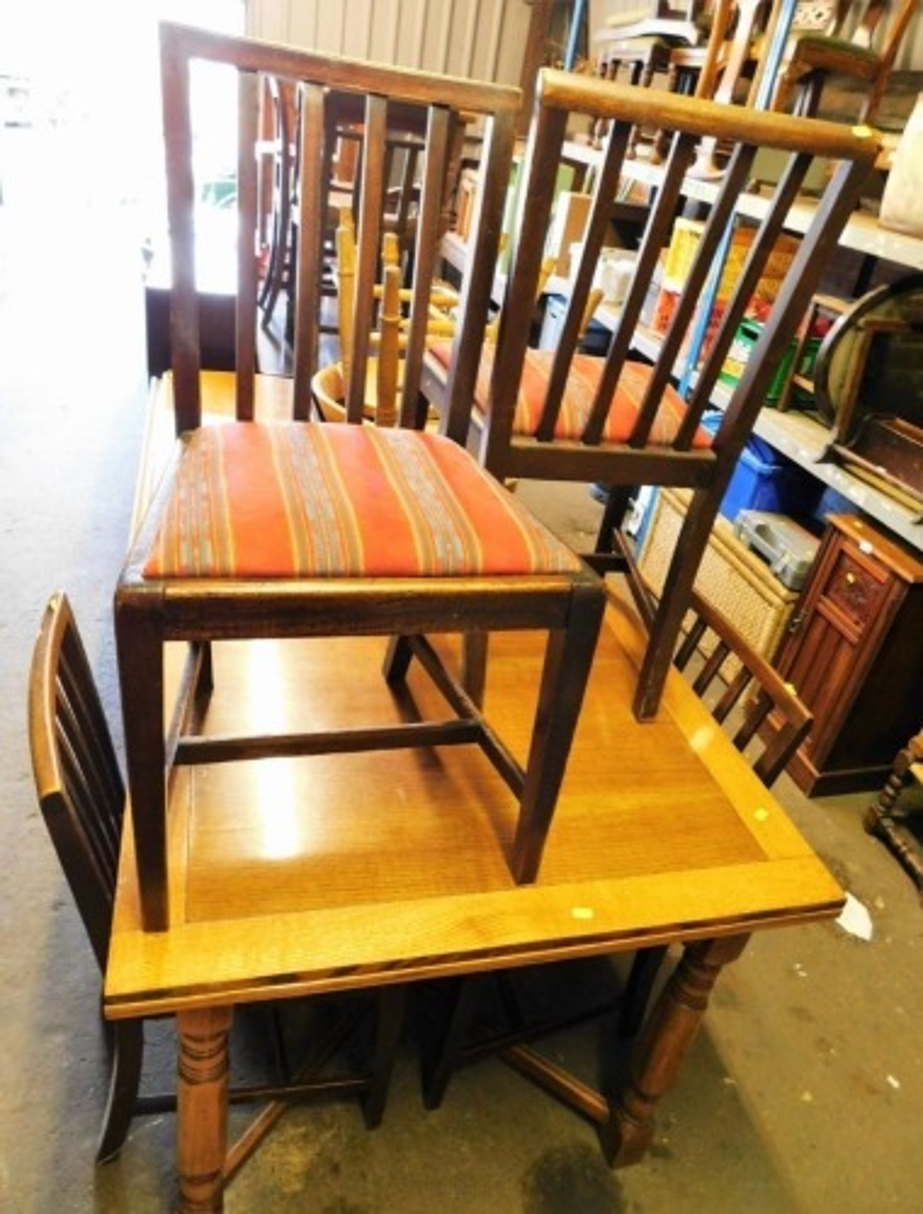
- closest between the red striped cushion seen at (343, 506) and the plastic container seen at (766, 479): The red striped cushion.
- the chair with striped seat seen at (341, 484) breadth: 43 cm.
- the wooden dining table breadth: 80 cm.
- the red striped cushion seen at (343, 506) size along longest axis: 44 cm.
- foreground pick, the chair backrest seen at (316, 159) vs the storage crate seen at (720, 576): The chair backrest.
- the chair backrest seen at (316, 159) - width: 45 cm.
